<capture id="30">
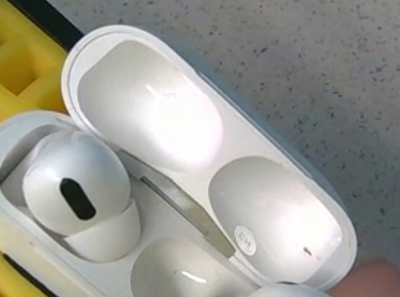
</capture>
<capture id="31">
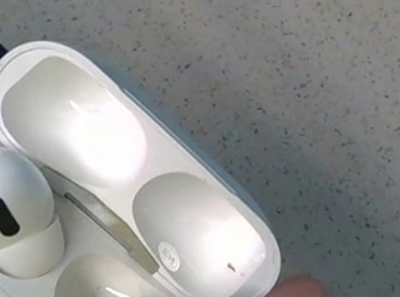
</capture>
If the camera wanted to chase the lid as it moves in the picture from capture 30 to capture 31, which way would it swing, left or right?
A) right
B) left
B
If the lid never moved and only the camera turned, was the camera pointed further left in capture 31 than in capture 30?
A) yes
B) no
B
